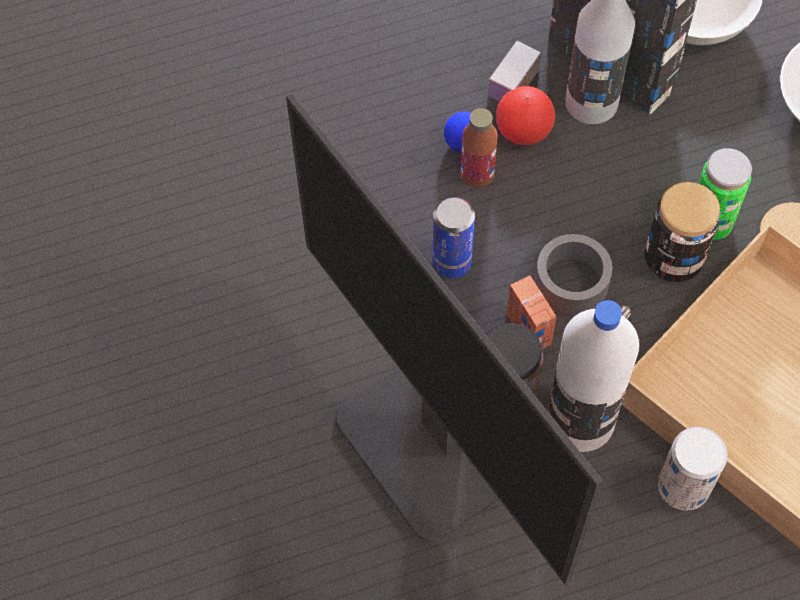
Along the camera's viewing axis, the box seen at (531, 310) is 1.9 metres out.
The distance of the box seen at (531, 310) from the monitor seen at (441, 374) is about 0.3 metres.
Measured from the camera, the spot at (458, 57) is 2.2 metres away.
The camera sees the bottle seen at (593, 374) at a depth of 1.7 metres.
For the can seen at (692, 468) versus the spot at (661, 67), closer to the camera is the can seen at (692, 468).
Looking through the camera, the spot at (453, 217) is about 1.9 metres away.
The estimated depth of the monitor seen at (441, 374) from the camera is 1.6 metres.
